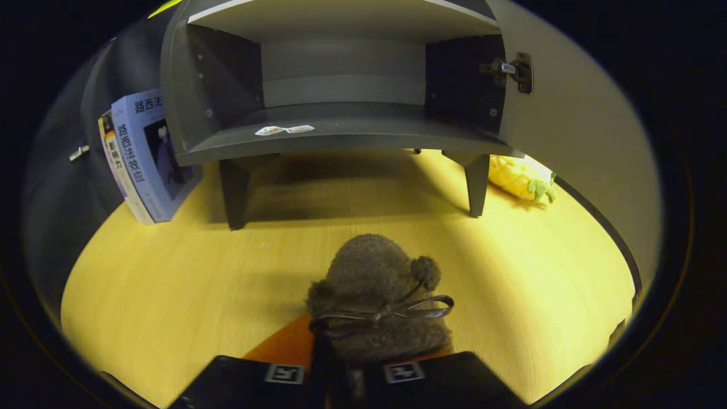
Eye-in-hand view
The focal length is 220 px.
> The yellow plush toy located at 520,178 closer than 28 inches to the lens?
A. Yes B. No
A
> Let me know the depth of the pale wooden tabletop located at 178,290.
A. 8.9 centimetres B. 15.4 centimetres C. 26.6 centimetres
B
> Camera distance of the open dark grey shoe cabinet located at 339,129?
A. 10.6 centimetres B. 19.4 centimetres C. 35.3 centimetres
B
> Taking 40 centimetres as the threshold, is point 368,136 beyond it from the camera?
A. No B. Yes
A
